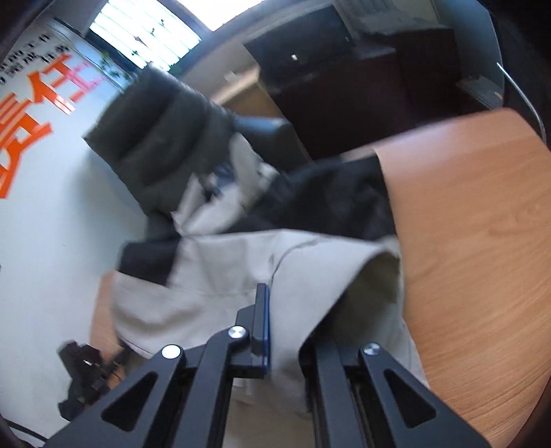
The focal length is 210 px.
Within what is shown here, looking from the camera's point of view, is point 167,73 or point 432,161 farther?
point 167,73

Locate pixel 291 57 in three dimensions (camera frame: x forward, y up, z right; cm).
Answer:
(79.7, 90.1, 11.7)

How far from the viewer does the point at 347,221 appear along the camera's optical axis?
196 mm

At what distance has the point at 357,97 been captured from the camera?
84.7cm

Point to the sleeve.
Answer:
(303, 276)

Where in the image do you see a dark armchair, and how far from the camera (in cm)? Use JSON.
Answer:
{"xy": [162, 138], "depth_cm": 81.7}

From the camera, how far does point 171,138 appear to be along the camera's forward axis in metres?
0.830

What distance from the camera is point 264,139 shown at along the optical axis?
669mm

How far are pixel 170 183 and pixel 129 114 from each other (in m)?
0.408

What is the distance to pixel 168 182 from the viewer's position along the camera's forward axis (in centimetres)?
92.2

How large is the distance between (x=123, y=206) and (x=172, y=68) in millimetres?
1084

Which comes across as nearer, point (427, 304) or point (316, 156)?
point (427, 304)

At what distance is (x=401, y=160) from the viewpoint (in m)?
0.209

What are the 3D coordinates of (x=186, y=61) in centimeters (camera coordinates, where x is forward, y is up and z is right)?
(106.1, 123.9, -58.4)

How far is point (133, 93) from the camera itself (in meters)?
0.635

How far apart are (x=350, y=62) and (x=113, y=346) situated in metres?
1.431

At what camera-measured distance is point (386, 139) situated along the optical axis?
1.035 metres

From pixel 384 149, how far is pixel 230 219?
9.41 inches

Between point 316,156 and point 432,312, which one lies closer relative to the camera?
point 432,312
